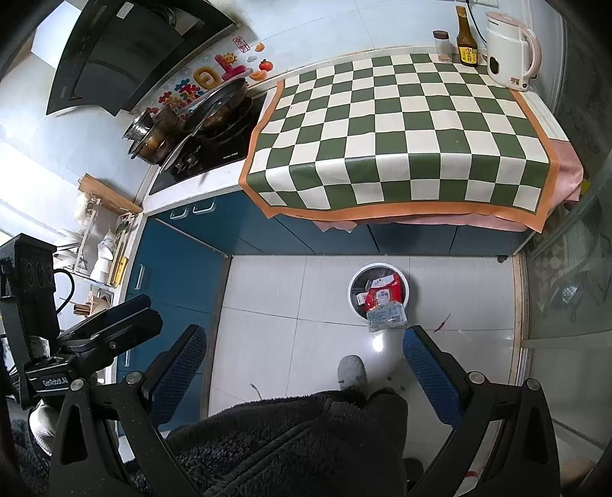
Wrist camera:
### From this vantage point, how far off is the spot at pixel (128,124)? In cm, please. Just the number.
90.2

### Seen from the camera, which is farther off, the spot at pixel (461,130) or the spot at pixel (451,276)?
spot at pixel (451,276)

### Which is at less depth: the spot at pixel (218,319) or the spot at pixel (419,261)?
spot at pixel (419,261)

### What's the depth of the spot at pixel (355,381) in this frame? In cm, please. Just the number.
96.1

